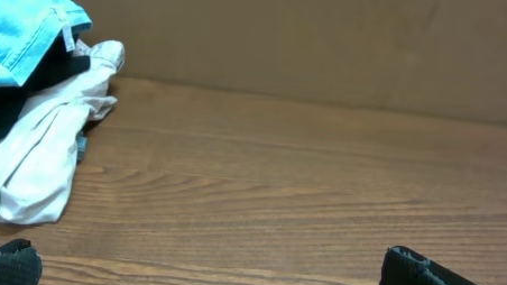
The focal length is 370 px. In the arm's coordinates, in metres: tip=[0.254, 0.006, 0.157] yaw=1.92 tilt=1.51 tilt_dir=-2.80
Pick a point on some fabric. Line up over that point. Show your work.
Fabric: pixel (3, 178)
Where the gripper would land: below the picture
Gap right in the picture ~ -0.153 m
Gap up in the picture ~ 0.177 m
Picture right, in the arm's axes = (cos(yaw), sin(yaw)) = (cos(1.92), sin(1.92)) = (-0.342, 0.940)
Picture up, in the arm's axes = (-sin(yaw), cos(yaw)) = (-0.940, -0.342)
Move = gap right * picture right + gap up * picture up = -0.153 * (-0.342, 0.940) + 0.177 * (-0.940, -0.342) = (-0.114, -0.204) m
New position = tip + move = (0.254, 0.006) + (-0.114, -0.204) = (0.140, -0.198) m
Distance to move = sqrt((-0.114)**2 + (-0.204)**2) = 0.234 m
Lined up before the move (within 0.02 m)? 0.234 >= 0.02, so no
